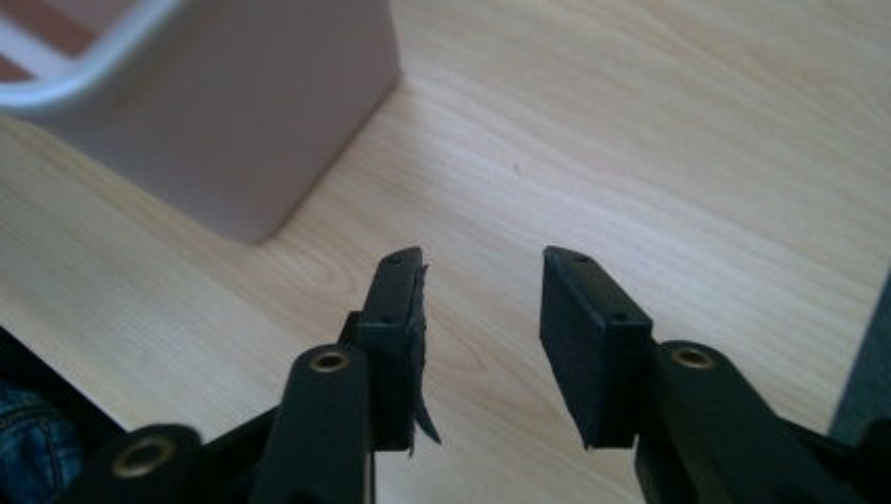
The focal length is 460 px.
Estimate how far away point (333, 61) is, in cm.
21.5
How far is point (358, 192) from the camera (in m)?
0.256
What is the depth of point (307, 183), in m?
0.248
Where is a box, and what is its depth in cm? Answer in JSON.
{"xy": [240, 103], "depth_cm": 18.2}
